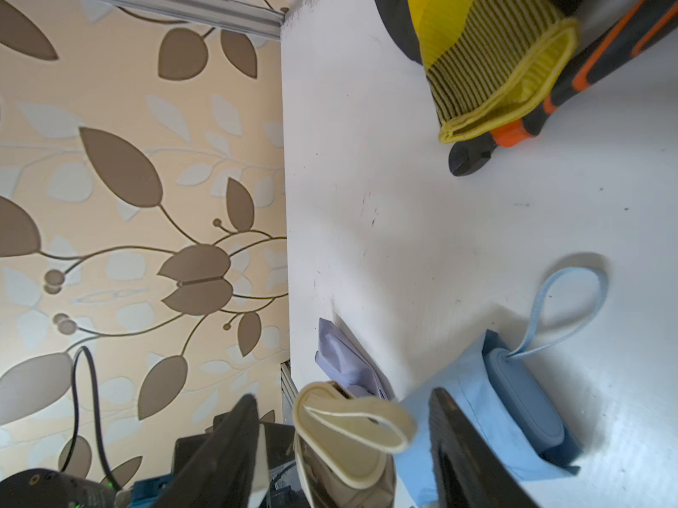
Operator: Estimate how far from the lens the point at column 128, row 54 is. Answer in a sentence.
Robot: The estimated depth of the point at column 128, row 54 from the camera is 46.1 cm.
Operator: Is the point at column 483, row 303 nearer to the camera than the point at column 581, row 264, or the other way round? Answer in a sentence.
Robot: Between the point at column 581, row 264 and the point at column 483, row 303, the one more in the foreground is the point at column 581, row 264.
Operator: Tell me which of the point at column 399, row 256 and the point at column 489, row 27 sits nearer to the lens. Answer in a sentence.
Robot: The point at column 399, row 256 and the point at column 489, row 27 differ in depth, and the closer of them is the point at column 489, row 27.
Operator: How far back from the lens is the point at column 434, row 69? Answer in a sentence.
Robot: Looking through the camera, the point at column 434, row 69 is about 17.2 cm away.
Operator: How far is the point at column 568, row 153 from me, looking through this camera? Answer in a sentence.
Robot: The estimated depth of the point at column 568, row 153 from the camera is 15.3 cm.
Operator: Length of the straight line joining the point at column 568, row 153 and the point at column 581, row 264? Answer in a sentence.
Robot: Going straight from the point at column 568, row 153 to the point at column 581, row 264 covers 5.6 cm.
Operator: Now find how far the point at column 489, row 27 is from the point at column 434, row 69. Answer in a sentence.
Robot: The point at column 434, row 69 and the point at column 489, row 27 are 3.2 cm apart.
Operator: Quick check: how far is the point at column 483, row 303 from the point at column 128, row 54? Answer in a sentence.
Robot: The segment joining the point at column 483, row 303 and the point at column 128, row 54 has a length of 62.2 cm.
